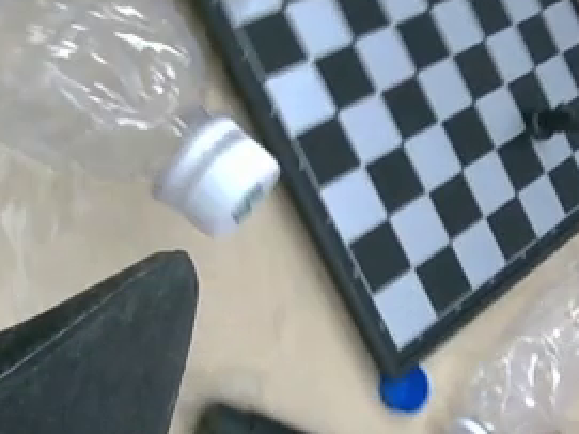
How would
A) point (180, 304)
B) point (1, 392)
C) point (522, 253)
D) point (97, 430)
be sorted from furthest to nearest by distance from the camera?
1. point (522, 253)
2. point (180, 304)
3. point (97, 430)
4. point (1, 392)

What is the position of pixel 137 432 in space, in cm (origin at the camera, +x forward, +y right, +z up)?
(13.0, -2.1, -3.1)

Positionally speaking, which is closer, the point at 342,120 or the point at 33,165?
the point at 33,165

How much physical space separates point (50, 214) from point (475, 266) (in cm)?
25.9

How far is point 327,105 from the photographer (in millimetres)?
507

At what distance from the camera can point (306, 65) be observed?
1.652ft

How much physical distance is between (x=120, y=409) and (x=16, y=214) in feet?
1.098

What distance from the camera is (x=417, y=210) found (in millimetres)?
526

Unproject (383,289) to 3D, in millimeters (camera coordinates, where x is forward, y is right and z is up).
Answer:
(507, 57, -43)

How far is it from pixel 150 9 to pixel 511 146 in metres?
0.374

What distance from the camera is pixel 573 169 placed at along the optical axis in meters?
0.599

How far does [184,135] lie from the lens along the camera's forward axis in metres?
0.246

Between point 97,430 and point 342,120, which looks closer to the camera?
point 97,430

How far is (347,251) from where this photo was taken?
1.636 feet

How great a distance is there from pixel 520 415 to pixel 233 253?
0.232 meters

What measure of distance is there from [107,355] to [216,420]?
13.35 inches

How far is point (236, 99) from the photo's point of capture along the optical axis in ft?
1.636

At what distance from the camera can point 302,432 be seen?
1.525 feet

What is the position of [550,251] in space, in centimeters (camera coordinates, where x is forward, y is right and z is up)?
(57.5, 18.3, -2.5)

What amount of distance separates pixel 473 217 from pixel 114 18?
13.66 inches

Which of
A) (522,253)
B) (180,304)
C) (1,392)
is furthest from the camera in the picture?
(522,253)

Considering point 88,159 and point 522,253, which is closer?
point 88,159

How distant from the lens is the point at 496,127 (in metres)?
0.569
